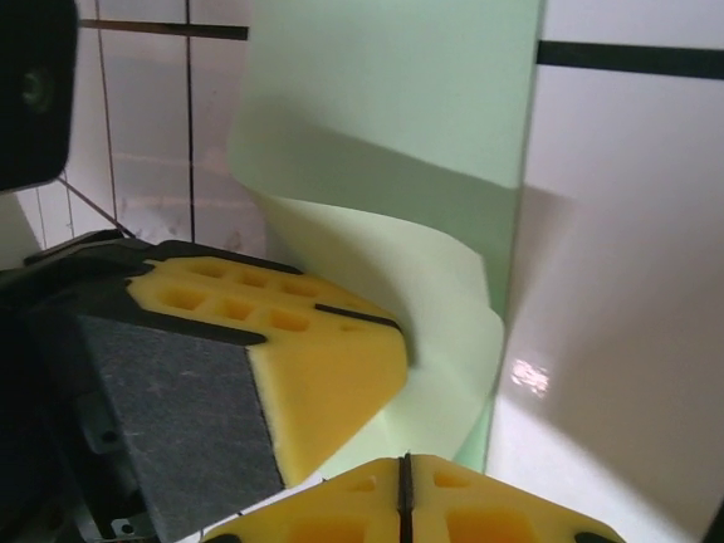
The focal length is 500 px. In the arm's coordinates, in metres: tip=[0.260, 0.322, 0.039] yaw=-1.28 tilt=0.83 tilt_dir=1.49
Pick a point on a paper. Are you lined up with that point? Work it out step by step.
Paper: at (409, 181)
Spot straight below the gripper: (496, 431)
Error right in the image ≈ -0.023 m
Error up in the image ≈ 0.056 m
Image right, in the arm's axes = (cos(yaw), sin(yaw)) = (cos(-1.28), sin(-1.28)) = (0.287, -0.958)
Image up, in the arm's axes = (-sin(yaw), cos(yaw)) = (0.958, 0.287)
Move = error right * image right + error up * image up = -0.023 * (0.287, -0.958) + 0.056 * (0.958, 0.287) = (0.047, 0.038) m
New position = tip + move = (0.260, 0.322) + (0.047, 0.038) = (0.307, 0.360) m
Distance to move = sqrt(0.047^2 + 0.038^2) = 0.060 m
Lined up (within 0.02 m)? 0.060 >= 0.02, so no
